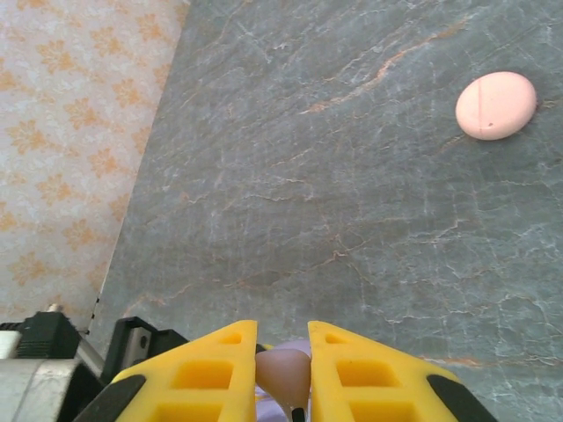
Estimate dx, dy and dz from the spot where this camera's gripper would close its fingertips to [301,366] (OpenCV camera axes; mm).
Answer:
(4, 4, -8)

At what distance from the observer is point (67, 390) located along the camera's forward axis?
92mm

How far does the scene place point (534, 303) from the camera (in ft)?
0.699

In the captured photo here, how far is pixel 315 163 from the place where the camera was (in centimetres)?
35.6

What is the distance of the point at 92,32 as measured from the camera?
1.996 ft

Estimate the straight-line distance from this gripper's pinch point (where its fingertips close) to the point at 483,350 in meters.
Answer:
0.193

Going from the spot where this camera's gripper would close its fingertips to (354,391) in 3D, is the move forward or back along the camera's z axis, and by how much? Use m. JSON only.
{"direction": "back", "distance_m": 0.035}

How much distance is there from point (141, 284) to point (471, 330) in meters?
0.446

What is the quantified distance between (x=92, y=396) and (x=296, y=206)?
0.262 m

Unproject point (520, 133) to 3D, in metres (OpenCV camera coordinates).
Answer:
(0.167, -0.053, 0.242)

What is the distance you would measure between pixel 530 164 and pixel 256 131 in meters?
0.291

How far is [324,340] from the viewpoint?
78mm

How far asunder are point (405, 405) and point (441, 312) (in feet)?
0.702

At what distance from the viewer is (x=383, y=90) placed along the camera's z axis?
325 mm

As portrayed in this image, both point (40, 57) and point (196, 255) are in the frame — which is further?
point (40, 57)

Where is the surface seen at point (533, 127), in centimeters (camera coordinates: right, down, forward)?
(17.3, -5.7, 23.7)

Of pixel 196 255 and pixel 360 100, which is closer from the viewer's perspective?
pixel 360 100

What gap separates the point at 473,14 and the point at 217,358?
0.337m

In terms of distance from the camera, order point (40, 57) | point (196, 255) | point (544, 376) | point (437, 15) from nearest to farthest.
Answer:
point (544, 376), point (437, 15), point (196, 255), point (40, 57)

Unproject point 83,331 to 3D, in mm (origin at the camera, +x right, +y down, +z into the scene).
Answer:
(-386, 235, 652)

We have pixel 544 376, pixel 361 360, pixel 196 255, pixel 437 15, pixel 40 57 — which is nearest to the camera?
pixel 361 360

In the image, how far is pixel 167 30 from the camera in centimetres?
70.7

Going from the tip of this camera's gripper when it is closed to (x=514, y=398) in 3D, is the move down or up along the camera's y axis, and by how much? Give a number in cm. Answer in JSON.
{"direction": "down", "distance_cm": 8.1}

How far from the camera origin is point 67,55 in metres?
0.585

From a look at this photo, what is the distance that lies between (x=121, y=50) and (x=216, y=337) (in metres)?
0.721

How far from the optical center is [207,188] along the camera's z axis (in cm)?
46.7

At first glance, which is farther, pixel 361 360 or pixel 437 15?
pixel 437 15
